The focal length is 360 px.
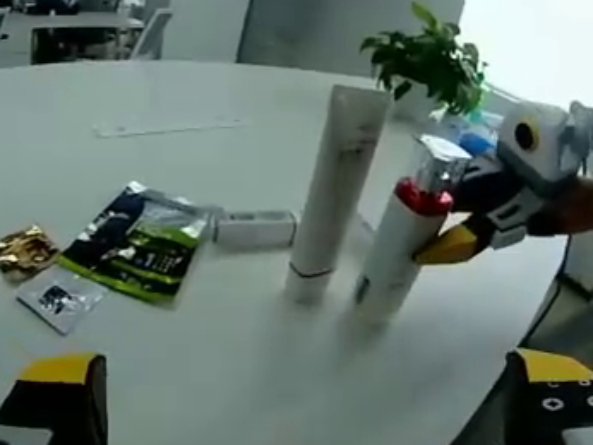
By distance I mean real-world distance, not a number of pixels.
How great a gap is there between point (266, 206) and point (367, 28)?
2.789 m

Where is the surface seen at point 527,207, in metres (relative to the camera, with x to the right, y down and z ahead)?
(0.190, -0.009, 0.257)

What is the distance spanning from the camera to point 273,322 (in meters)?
0.291

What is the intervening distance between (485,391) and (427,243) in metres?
0.147

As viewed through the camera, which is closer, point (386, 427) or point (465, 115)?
point (386, 427)

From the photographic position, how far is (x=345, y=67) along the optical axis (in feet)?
9.572

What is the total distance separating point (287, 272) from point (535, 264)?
0.396 m

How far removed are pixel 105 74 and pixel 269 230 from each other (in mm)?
739

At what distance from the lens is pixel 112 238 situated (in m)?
0.317

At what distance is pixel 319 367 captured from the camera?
0.863 ft

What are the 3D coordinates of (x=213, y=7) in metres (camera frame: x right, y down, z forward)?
(-0.707, -1.760, 2.573)

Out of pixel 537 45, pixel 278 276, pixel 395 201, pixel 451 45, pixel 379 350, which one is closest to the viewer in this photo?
pixel 395 201

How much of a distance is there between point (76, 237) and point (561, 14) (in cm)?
263.5

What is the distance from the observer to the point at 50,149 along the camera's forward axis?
0.426 metres

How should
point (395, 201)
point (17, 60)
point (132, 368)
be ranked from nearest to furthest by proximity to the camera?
point (132, 368)
point (395, 201)
point (17, 60)

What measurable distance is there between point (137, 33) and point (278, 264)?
2512 mm

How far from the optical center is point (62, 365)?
3.38 inches

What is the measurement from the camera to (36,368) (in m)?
0.080

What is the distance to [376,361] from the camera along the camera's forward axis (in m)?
0.276

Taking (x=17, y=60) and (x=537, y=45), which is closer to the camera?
(x=17, y=60)

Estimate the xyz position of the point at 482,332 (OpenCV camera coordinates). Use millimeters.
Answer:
(189, 117, 327)

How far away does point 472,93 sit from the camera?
0.957 meters

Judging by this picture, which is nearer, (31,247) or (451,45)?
(31,247)
